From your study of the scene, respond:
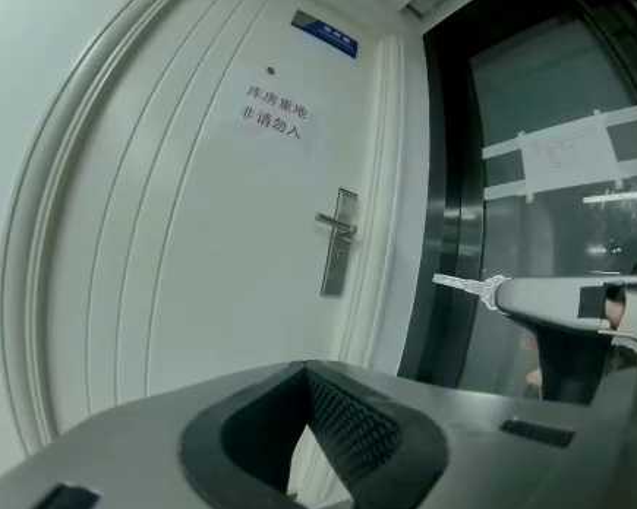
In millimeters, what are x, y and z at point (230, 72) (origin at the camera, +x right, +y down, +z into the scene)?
(-248, -533, 506)

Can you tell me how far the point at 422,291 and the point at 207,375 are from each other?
0.74 m

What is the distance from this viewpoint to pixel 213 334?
501 millimetres

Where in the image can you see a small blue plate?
(322, 32)

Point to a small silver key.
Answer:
(456,283)

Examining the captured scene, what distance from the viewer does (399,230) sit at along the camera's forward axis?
733 mm

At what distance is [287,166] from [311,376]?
58.9 centimetres

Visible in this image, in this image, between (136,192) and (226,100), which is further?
(226,100)

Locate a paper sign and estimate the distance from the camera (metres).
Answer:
(277, 111), 0.574 metres

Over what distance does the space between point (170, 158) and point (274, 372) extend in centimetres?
57.4

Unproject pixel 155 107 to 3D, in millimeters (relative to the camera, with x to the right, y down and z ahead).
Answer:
(-413, -383, 423)

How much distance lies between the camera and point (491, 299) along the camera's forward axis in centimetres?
14.5

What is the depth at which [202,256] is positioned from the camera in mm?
494

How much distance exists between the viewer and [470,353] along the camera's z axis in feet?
2.21

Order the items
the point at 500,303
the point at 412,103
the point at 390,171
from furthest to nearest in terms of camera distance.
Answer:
the point at 412,103
the point at 390,171
the point at 500,303

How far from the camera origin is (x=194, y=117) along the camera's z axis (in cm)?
47.1

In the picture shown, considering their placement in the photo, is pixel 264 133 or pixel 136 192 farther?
pixel 264 133

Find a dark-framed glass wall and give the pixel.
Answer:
(539, 176)

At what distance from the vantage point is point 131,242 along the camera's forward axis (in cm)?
41.6

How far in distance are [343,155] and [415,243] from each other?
1.310 feet

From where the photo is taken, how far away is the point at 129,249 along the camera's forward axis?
414mm
